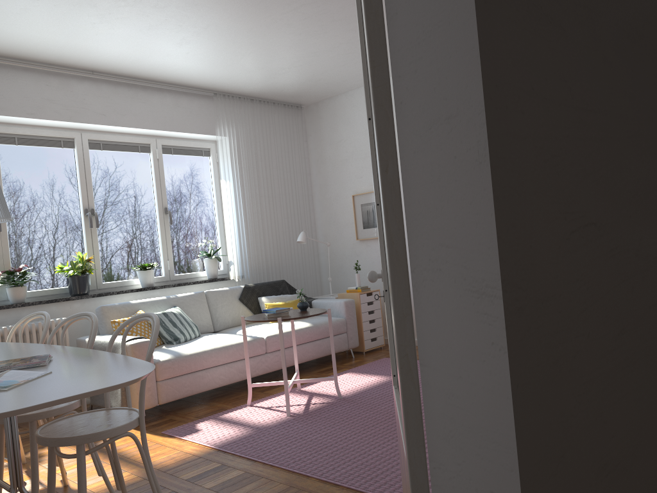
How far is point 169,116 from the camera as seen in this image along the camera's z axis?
567 centimetres

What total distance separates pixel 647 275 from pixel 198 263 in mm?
5568

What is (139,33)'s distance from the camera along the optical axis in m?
4.35

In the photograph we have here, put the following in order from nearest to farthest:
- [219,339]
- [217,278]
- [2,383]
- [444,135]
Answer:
1. [444,135]
2. [2,383]
3. [219,339]
4. [217,278]

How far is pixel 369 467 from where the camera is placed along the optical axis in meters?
2.86

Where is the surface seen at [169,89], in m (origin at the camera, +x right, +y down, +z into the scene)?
(-1.59, -1.67, 5.69)

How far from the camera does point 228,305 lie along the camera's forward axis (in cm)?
556

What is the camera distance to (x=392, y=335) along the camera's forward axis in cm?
100

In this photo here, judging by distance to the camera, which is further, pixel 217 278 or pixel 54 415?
pixel 217 278

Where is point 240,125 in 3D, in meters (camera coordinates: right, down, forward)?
(-0.95, -1.42, 6.19)

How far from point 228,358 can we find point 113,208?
1.98m

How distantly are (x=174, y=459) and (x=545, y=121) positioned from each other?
10.5 feet

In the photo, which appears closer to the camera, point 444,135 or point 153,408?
point 444,135

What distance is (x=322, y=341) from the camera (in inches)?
213

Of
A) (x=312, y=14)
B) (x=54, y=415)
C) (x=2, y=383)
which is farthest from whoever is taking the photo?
(x=312, y=14)

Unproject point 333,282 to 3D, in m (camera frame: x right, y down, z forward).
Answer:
(0.07, 0.32, 6.92)

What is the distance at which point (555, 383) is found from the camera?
60cm

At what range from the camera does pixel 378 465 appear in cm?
288

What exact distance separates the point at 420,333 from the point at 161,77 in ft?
17.7

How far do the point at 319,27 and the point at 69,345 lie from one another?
3269 millimetres

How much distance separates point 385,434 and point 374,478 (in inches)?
24.7

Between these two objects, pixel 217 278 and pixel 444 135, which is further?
pixel 217 278

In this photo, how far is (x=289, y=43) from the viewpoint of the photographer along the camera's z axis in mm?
4859
